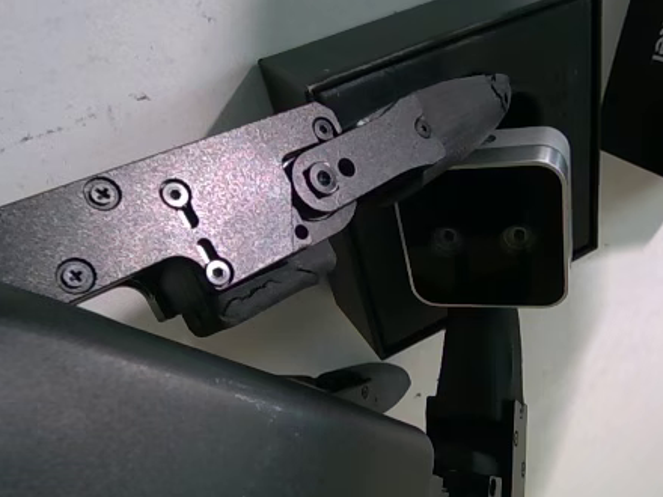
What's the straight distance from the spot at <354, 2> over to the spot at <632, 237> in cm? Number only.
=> 17.6
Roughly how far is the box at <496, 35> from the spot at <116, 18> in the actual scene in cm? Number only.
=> 9.1
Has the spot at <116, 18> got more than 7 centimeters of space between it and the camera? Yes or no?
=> Yes.
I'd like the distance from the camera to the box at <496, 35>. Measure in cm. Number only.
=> 14.4
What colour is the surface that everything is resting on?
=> White
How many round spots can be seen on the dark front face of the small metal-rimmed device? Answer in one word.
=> Two
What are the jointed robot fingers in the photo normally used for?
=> Gripping and holding objects
